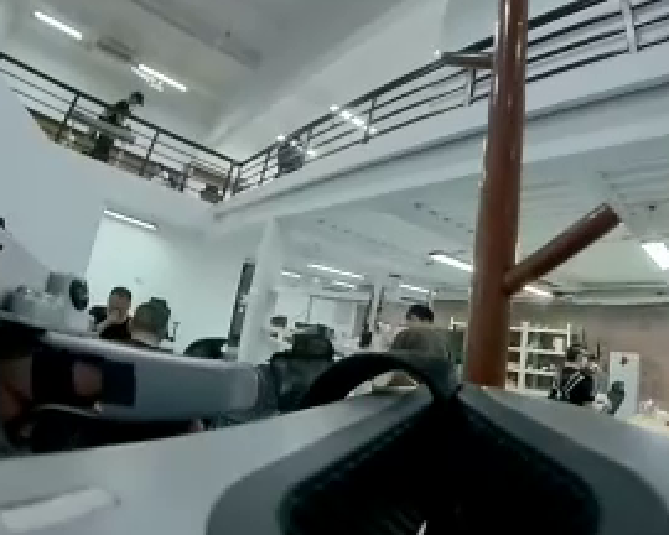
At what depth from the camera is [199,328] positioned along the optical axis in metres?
7.321

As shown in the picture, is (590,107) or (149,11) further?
(149,11)

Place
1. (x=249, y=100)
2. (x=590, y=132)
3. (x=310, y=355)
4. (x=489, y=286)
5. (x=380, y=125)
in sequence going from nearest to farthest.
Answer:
(x=489, y=286) < (x=590, y=132) < (x=310, y=355) < (x=380, y=125) < (x=249, y=100)

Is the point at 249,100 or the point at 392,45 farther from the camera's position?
the point at 249,100

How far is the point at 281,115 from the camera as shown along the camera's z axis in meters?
7.189

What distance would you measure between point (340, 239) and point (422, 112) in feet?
8.956

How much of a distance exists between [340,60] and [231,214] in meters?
2.890

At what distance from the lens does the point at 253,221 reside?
5185 millimetres

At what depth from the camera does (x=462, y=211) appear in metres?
3.656

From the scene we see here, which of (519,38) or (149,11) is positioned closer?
(519,38)

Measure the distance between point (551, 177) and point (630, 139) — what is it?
1.949 feet

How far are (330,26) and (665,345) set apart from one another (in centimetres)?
737.6

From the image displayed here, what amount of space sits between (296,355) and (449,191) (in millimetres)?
1560

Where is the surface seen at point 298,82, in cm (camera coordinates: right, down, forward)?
(-70.7, -292.0, 578.6)

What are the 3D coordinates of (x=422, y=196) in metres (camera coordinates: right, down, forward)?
(0.655, -0.537, 2.787)

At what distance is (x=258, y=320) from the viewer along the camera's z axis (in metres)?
4.434

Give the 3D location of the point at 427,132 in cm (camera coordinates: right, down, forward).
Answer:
(63.0, -96.6, 251.3)

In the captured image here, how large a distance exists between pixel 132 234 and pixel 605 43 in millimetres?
7406

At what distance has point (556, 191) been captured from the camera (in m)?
2.592

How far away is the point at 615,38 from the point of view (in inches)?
62.68

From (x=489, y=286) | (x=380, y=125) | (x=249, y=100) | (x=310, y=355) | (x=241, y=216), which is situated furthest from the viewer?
(x=249, y=100)

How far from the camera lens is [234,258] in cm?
771.4

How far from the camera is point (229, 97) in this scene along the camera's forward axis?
8.085 metres
